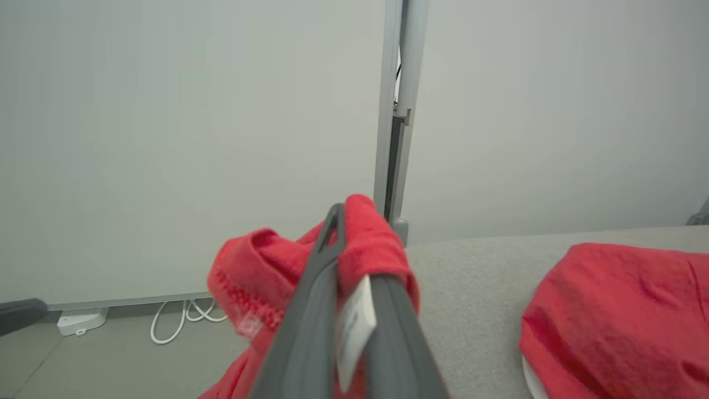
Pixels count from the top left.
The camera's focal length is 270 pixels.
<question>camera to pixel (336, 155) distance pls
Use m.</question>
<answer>Looks like 0.556 meters.</answer>
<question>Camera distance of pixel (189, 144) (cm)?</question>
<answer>It's roughly 49.3 centimeters from the lens.</answer>
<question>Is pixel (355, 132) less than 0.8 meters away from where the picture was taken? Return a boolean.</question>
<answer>True</answer>
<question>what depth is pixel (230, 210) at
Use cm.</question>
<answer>It's 56.4 centimeters away.</answer>
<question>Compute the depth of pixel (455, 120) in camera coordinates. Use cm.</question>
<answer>I'd estimate 57.0 centimeters.</answer>
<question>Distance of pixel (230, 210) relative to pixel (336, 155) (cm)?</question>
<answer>I'd say 24.9 centimeters.</answer>
